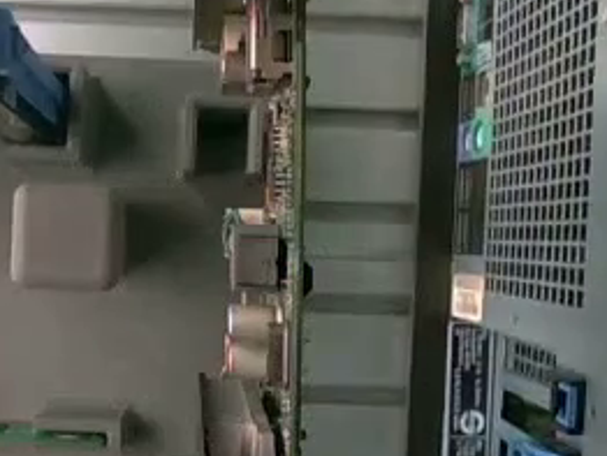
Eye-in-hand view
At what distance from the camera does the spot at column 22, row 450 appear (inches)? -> Maybe 14.7 in.
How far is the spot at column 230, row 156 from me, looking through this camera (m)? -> About 0.382 m.
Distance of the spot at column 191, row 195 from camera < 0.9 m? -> yes
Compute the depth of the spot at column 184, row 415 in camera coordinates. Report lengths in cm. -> The camera is 38.1 cm from the spot at column 184, row 415.
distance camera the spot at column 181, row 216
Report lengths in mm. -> Its depth is about 384 mm.
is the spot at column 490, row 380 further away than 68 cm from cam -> no
